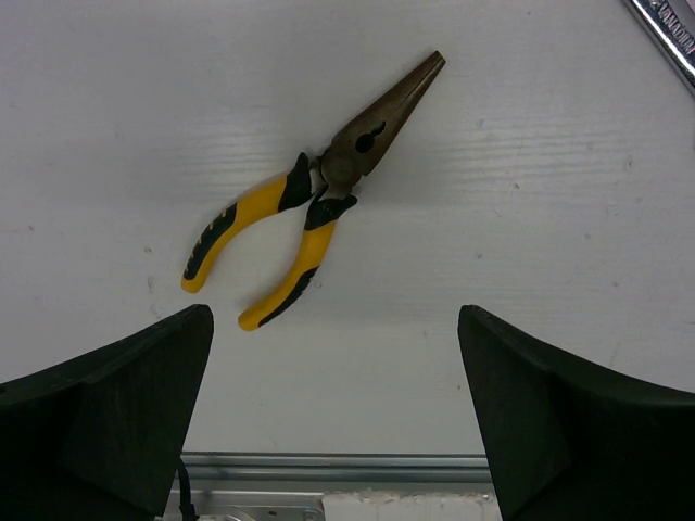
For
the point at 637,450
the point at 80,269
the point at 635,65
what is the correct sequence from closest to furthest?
the point at 637,450 < the point at 635,65 < the point at 80,269

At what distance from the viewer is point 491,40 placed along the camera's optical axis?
0.553ft

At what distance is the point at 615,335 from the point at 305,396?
0.189m

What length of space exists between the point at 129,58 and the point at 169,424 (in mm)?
152

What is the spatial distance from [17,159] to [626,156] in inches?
11.19

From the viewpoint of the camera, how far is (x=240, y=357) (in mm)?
260

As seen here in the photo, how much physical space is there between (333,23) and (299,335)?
0.530ft

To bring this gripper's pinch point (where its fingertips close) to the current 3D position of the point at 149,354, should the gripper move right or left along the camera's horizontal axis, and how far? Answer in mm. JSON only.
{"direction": "left", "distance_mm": 44}

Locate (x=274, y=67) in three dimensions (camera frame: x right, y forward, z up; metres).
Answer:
(-0.032, 0.177, 0.083)

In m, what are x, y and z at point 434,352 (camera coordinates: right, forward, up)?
(0.050, 0.251, -0.051)

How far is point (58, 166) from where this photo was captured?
7.97 inches

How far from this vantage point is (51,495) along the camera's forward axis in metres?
0.073

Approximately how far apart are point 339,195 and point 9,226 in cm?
17.6

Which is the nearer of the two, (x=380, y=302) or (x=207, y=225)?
(x=207, y=225)

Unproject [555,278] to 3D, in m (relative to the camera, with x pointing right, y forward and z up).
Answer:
(0.108, 0.222, -0.006)

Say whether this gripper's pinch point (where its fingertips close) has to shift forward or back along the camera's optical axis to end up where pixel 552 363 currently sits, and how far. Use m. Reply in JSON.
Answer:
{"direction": "back", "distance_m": 0.060}

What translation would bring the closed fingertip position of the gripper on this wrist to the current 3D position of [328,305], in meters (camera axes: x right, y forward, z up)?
(-0.006, 0.088, -0.005)

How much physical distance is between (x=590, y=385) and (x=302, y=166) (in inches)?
5.77

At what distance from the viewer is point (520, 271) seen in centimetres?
22.1

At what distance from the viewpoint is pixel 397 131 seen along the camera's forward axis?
0.595ft

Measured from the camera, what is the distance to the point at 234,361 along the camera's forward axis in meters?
0.262

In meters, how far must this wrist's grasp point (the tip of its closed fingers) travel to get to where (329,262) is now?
0.076

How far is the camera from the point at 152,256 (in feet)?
0.741

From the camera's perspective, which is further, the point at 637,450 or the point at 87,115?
the point at 87,115

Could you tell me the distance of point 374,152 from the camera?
0.183 meters

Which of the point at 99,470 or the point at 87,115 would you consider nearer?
the point at 99,470

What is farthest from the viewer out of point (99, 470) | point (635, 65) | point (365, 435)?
point (365, 435)
